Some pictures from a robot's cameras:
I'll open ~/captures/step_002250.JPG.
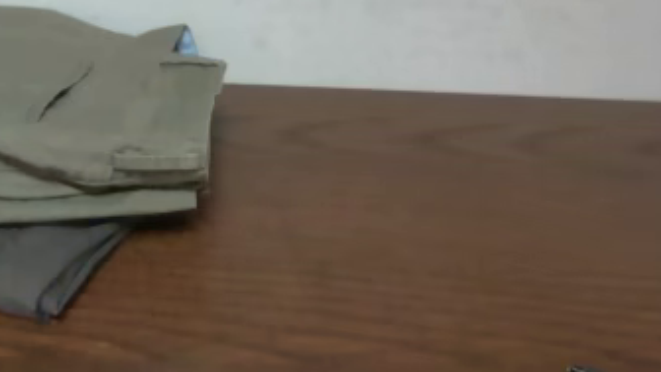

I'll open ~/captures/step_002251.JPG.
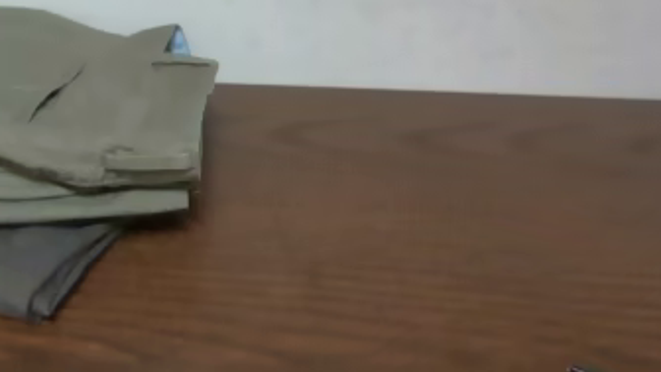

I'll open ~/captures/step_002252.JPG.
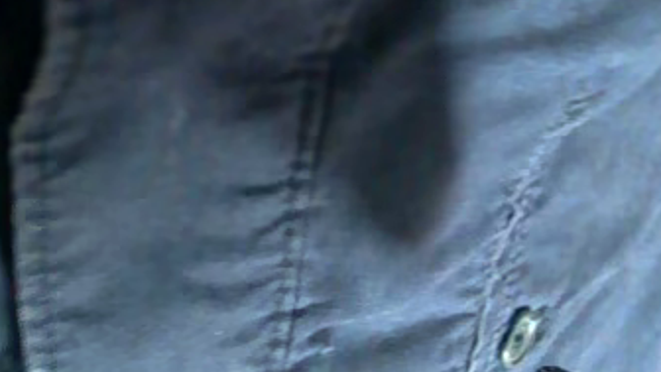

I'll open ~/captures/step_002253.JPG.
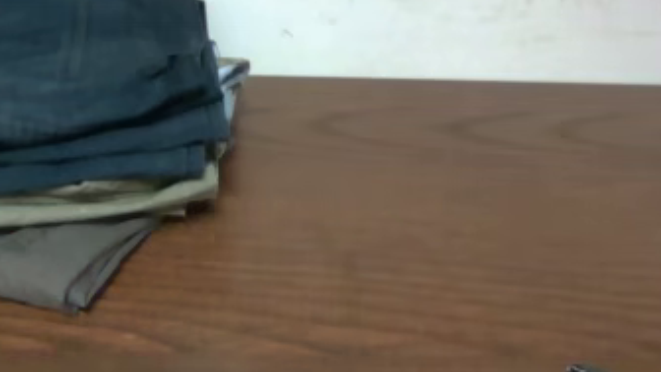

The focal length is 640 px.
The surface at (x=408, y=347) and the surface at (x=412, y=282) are 5.1cm apart.
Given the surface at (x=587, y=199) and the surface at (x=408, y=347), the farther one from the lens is the surface at (x=587, y=199).
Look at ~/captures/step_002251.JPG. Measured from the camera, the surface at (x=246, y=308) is 34.9cm away.
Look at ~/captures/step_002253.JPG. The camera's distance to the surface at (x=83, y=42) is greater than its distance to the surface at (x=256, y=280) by 7.6cm.
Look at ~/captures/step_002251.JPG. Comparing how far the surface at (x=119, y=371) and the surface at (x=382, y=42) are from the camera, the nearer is the surface at (x=119, y=371).
